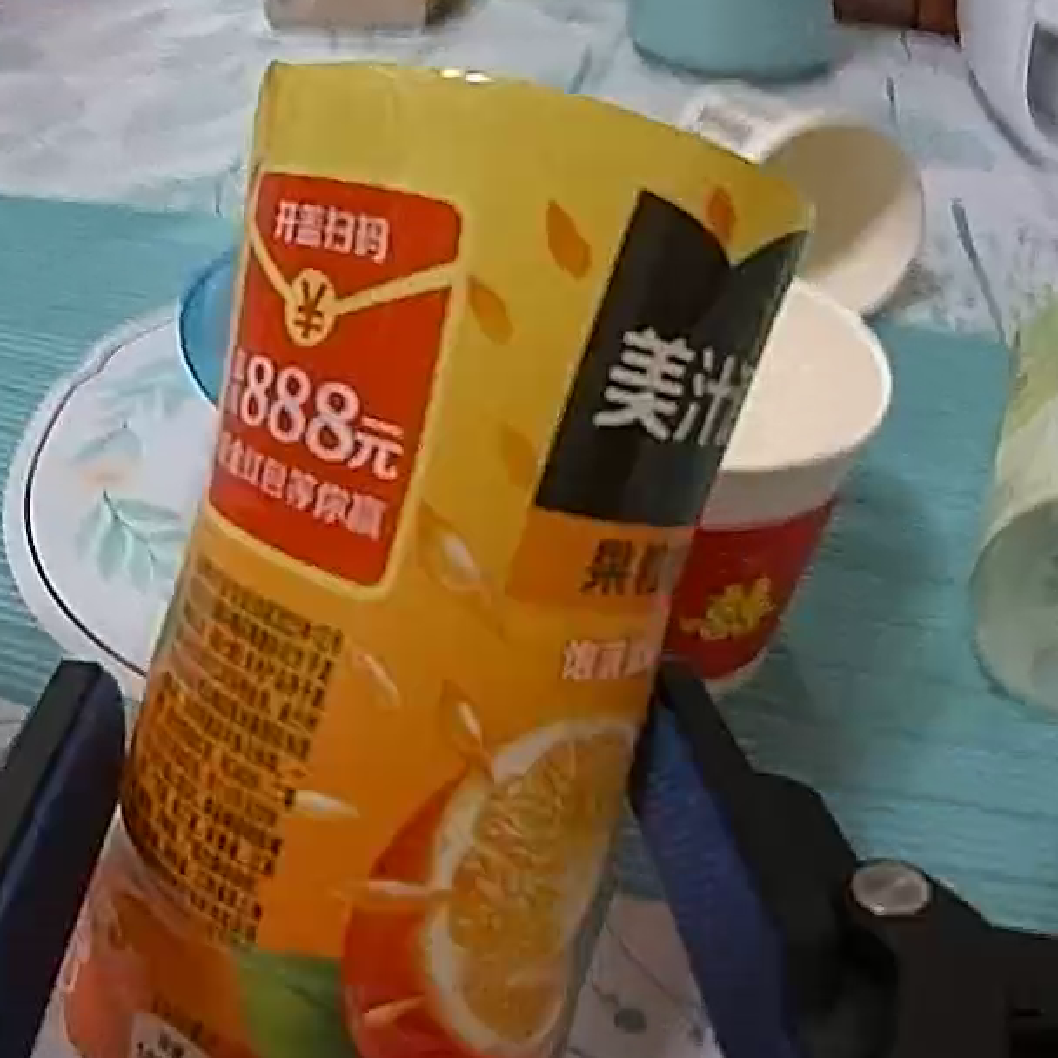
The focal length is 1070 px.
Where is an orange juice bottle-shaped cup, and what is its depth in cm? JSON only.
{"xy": [500, 298], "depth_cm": 8.6}
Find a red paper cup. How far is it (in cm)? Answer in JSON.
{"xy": [818, 401], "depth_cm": 18.2}
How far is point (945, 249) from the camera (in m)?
0.36
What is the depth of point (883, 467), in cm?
26.9
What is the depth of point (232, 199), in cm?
42.0
